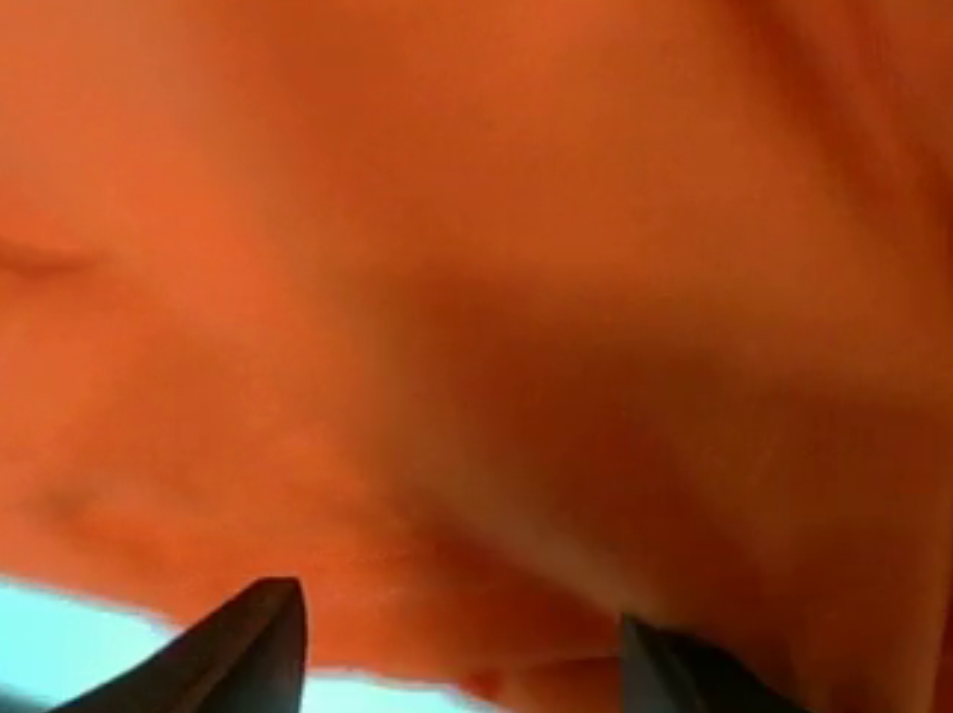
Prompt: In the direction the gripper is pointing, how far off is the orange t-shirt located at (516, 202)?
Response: 2.5 centimetres

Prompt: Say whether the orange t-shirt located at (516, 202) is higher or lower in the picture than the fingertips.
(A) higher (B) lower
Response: A

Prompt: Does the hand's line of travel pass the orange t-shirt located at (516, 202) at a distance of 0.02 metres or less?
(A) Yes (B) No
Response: B

